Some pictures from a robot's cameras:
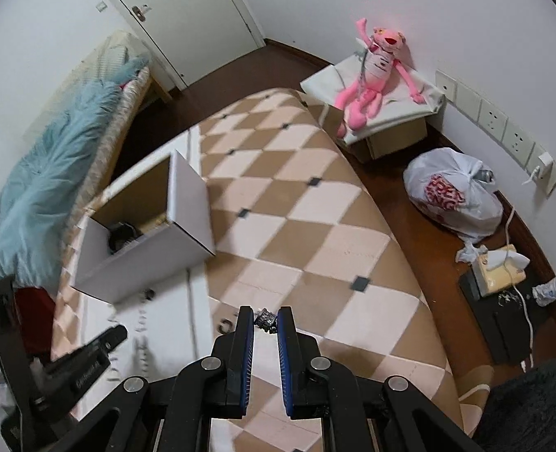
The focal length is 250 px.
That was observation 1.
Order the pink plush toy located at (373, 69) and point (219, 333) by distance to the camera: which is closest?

point (219, 333)

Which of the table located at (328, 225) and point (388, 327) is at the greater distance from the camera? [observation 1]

the table located at (328, 225)

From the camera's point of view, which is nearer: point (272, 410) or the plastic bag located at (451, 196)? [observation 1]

point (272, 410)

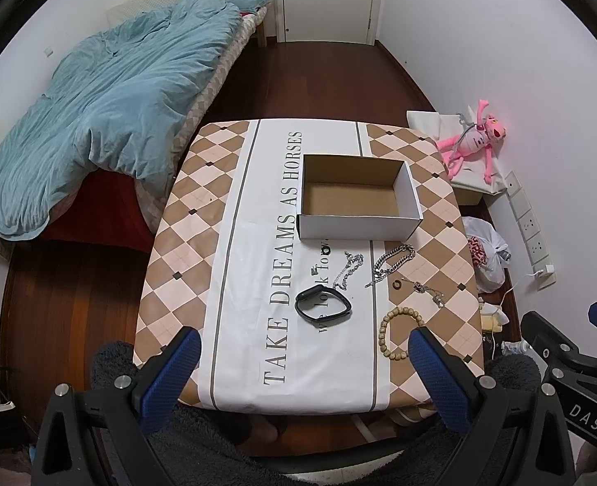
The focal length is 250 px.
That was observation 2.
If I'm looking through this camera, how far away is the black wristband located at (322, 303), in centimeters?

35.1 cm

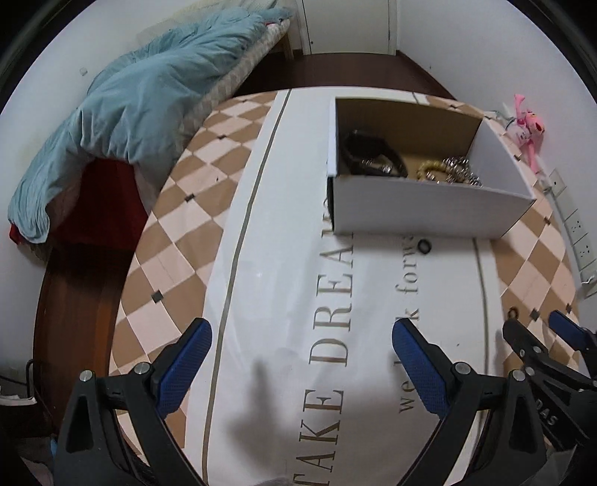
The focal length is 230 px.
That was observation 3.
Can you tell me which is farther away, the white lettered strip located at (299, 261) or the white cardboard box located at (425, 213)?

the white lettered strip

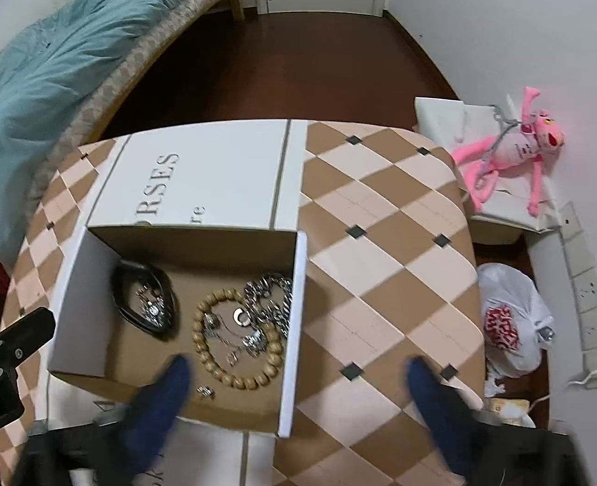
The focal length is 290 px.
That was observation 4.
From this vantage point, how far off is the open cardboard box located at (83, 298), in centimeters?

17.7 cm

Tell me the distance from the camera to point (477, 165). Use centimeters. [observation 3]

18.9 cm

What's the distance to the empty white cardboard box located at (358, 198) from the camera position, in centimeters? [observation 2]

43.1 cm

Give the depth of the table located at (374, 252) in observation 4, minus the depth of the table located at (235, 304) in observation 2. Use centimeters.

-10.9 cm

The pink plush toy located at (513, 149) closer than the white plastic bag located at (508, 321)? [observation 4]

no

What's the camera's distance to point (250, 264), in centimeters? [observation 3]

19.6 cm

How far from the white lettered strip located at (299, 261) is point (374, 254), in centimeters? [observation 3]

6.4 cm

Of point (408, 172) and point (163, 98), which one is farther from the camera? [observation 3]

point (163, 98)

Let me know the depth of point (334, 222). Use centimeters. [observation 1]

22.8 cm

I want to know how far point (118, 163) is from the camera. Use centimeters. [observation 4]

31.2 cm

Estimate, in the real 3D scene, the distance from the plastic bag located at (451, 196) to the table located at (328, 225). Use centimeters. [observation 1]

42.5 cm

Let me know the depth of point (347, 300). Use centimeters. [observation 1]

18.6 cm

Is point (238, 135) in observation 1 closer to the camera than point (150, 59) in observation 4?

yes

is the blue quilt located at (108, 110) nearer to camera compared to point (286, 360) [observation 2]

no

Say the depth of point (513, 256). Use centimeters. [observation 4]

66.2 cm

